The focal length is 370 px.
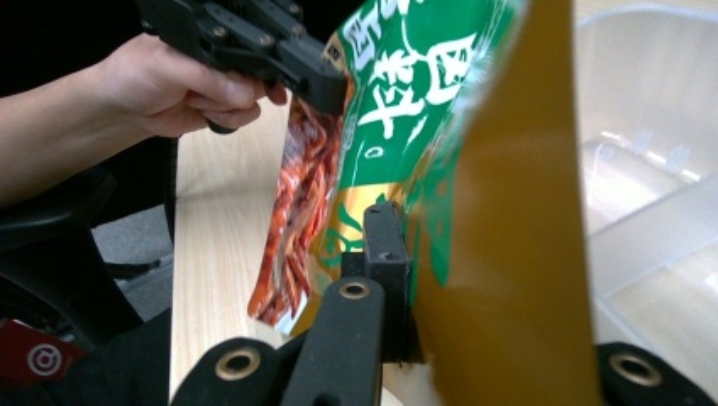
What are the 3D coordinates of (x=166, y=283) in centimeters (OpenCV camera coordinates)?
(-60.3, 25.4, 115.3)

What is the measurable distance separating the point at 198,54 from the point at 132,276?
4.017 feet

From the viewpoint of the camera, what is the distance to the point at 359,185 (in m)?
0.145

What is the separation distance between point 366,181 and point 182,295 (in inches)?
8.07

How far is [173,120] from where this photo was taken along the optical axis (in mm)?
265

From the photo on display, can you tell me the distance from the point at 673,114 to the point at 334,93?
21.4cm

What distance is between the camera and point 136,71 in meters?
0.226

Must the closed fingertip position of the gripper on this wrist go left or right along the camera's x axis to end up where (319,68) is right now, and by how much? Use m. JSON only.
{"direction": "left", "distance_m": 0.027}

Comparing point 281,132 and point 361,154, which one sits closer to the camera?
point 361,154

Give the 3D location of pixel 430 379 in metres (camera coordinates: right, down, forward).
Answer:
(0.015, 0.038, 0.078)

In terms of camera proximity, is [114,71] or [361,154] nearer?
[361,154]

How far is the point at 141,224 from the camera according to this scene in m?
1.393

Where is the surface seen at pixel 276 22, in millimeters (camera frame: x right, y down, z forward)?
(-43, -96, 194)

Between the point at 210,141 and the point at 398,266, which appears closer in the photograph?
the point at 398,266

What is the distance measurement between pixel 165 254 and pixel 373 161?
129.3 cm

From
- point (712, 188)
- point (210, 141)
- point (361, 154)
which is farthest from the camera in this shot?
point (210, 141)

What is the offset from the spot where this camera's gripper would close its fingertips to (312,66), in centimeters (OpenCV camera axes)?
(-3.0, -7.0, 6.0)

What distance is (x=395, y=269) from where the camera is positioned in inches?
3.22

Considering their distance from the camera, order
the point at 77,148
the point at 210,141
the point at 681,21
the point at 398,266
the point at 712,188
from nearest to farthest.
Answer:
the point at 398,266 < the point at 712,188 < the point at 681,21 < the point at 77,148 < the point at 210,141

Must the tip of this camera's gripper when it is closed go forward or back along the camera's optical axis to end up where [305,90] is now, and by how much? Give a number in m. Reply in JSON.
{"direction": "forward", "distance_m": 0.070}

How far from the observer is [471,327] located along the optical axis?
0.206 feet

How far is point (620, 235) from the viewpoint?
16.0 centimetres

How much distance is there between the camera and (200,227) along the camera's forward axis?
32.6 cm

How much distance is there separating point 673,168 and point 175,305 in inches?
13.94

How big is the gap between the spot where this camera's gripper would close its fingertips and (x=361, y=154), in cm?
4.2

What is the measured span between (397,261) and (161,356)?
12.68 inches

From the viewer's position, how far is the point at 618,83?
24.5 centimetres
